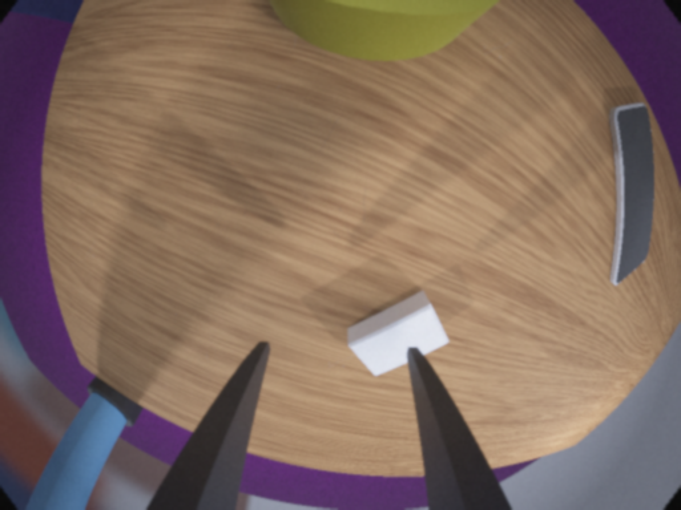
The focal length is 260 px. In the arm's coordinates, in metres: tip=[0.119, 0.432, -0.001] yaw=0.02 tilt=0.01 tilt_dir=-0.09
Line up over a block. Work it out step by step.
Block: at (397, 334)
Spot straight below the gripper: (339, 306)
Error right in the picture ≈ 0.031 m
Error up in the picture ≈ -0.006 m
Picture right, in the arm's axes = (cos(yaw), sin(yaw)) = (cos(0.02), sin(0.02)) = (1.000, 0.020)
Picture up, in the arm's axes = (-sin(yaw), cos(yaw)) = (-0.020, 1.000)
Move = error right * picture right + error up * picture up = 0.031 * (1.000, 0.020) + (-0.006) * (-0.020, 1.000) = (0.031, -0.005) m
Goal = tip + move = (0.119, 0.432) + (0.031, -0.005) = (0.150, 0.427) m
Distance to move = sqrt(0.031^2 + (-0.005)^2) = 0.031 m
Lined up to begin with (within 0.02 m)? 0.031 >= 0.02, so no
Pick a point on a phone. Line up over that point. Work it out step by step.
Phone: at (621, 211)
Spot straight below the gripper: (339, 306)
Error right in the picture ≈ 0.216 m
Error up in the picture ≈ 0.079 m
Picture right, in the arm's axes = (cos(yaw), sin(yaw)) = (cos(0.02), sin(0.02)) = (1.000, 0.020)
Picture up, in the arm's axes = (-sin(yaw), cos(yaw)) = (-0.020, 1.000)
Move = error right * picture right + error up * picture up = 0.216 * (1.000, 0.020) + 0.079 * (-0.020, 1.000) = (0.214, 0.083) m
Goal = tip + move = (0.119, 0.432) + (0.214, 0.083) = (0.333, 0.515) m
Distance to move = sqrt(0.214^2 + 0.083^2) = 0.230 m
Lined up to begin with (within 0.02 m)? 0.230 >= 0.02, so no
